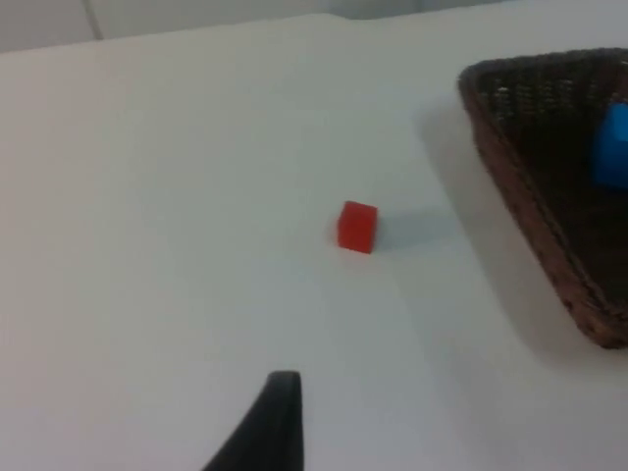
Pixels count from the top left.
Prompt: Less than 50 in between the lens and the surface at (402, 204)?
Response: Yes.

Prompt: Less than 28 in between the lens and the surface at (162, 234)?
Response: Yes.

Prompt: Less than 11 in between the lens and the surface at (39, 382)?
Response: No.

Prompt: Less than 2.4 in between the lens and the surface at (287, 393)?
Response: No.

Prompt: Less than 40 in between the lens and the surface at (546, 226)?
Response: Yes.

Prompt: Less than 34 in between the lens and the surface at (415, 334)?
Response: Yes.

